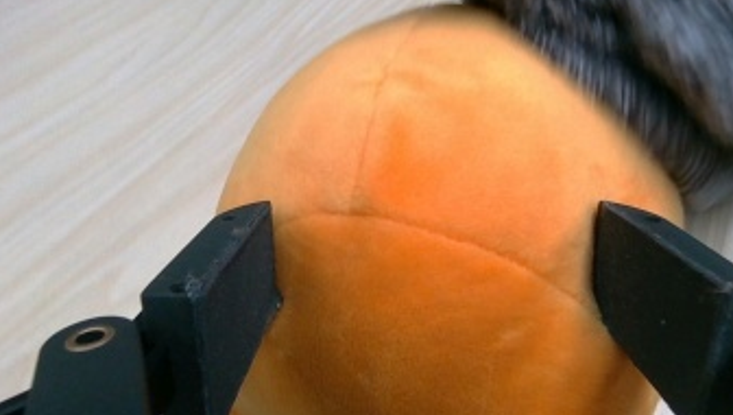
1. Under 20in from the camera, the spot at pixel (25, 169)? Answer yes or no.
yes
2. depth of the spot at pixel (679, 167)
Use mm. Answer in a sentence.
The depth of the spot at pixel (679, 167) is 99mm.
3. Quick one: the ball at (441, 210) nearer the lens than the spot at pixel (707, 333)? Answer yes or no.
no
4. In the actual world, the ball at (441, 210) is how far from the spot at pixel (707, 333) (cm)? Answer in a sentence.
distance from the ball at (441, 210) to the spot at pixel (707, 333) is roughly 4.4cm
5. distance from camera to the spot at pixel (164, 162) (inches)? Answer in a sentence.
Looking through the camera, the spot at pixel (164, 162) is about 9.1in away.
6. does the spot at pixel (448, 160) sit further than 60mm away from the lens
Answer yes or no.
yes
